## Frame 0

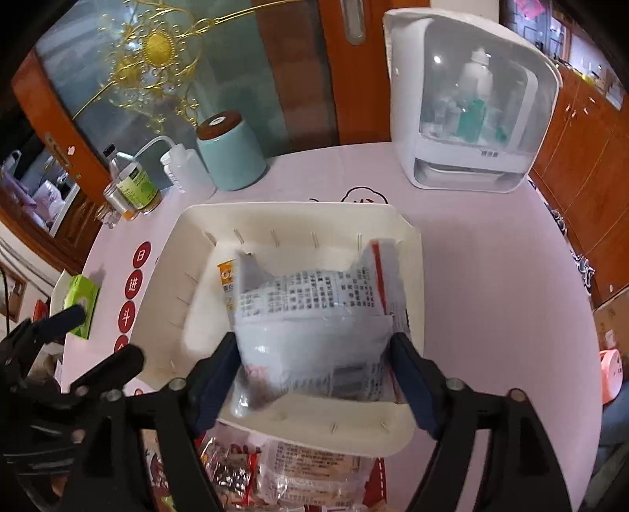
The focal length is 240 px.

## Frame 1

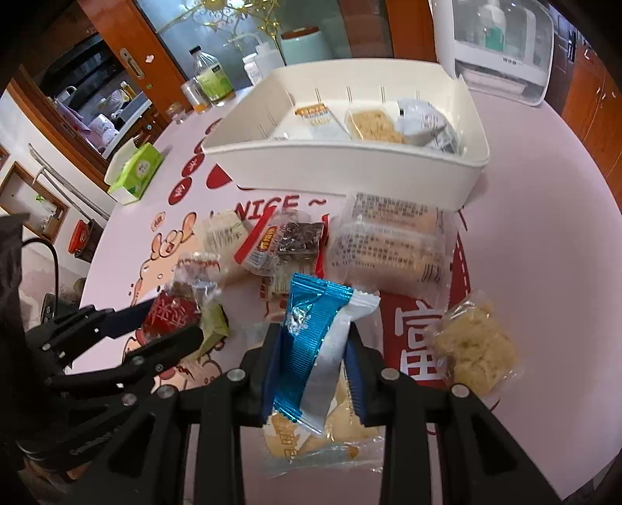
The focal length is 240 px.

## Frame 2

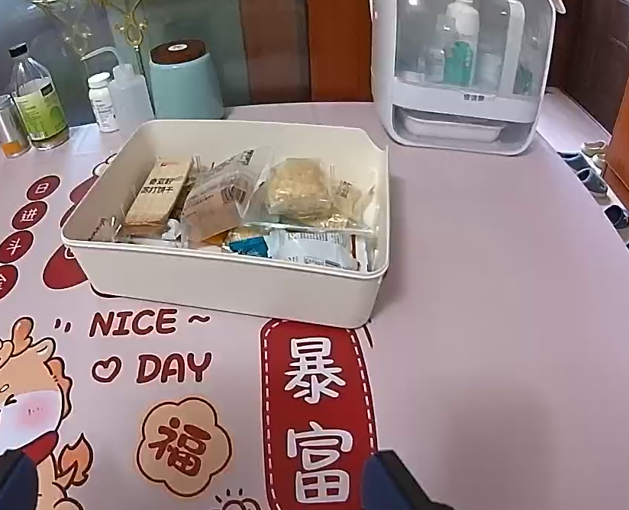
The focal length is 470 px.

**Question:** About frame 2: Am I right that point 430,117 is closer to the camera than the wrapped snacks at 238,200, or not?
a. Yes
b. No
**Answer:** b

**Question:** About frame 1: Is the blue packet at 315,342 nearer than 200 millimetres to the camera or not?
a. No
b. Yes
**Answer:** b

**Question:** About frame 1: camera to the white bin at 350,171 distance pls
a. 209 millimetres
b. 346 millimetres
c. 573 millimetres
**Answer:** a

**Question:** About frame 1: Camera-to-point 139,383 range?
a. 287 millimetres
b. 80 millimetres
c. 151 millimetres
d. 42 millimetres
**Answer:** b

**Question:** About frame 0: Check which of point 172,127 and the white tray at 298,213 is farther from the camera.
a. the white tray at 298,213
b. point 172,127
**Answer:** b

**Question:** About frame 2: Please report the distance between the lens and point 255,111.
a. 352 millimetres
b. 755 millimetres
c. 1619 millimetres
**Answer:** b

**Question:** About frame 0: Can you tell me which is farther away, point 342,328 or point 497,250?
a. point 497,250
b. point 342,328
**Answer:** a

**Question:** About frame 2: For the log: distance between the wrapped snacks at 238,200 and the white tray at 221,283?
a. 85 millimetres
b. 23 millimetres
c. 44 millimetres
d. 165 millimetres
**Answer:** a

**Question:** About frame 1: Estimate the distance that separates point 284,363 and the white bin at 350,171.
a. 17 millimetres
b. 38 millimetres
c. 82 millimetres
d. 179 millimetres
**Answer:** d

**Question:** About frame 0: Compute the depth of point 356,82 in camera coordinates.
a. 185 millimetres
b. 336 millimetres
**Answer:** b

